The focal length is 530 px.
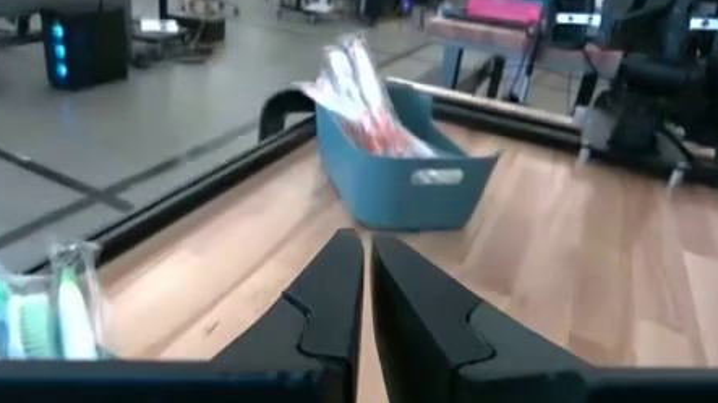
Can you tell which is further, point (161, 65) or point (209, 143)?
point (161, 65)

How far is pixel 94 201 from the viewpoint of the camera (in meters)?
2.141

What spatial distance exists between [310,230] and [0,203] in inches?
83.01

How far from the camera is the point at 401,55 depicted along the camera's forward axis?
489.1cm

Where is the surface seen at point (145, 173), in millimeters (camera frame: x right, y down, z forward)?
(-1020, -131, 2422)

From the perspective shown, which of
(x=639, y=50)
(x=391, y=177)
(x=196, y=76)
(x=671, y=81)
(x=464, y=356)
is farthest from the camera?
(x=196, y=76)

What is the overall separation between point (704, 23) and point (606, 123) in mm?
274

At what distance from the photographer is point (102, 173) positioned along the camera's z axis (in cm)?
236.9

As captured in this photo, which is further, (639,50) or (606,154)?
(606,154)

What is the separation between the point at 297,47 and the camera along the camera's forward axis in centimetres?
504.6

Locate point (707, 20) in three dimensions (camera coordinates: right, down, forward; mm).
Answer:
(322, -169, 500)

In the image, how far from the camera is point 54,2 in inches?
121.34

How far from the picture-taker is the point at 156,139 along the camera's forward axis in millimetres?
2793

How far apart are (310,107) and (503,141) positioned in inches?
10.88

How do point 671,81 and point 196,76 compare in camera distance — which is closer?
point 671,81

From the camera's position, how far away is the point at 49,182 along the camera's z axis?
7.307ft

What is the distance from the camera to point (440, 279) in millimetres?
82

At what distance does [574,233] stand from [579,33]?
0.220 metres

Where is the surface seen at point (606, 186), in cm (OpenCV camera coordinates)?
(29.5, -1.8, 65.0)

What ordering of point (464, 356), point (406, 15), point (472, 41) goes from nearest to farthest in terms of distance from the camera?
1. point (464, 356)
2. point (472, 41)
3. point (406, 15)

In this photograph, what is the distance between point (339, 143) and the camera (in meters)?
0.498

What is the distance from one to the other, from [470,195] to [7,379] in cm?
47.2

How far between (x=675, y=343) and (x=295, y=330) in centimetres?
41.8
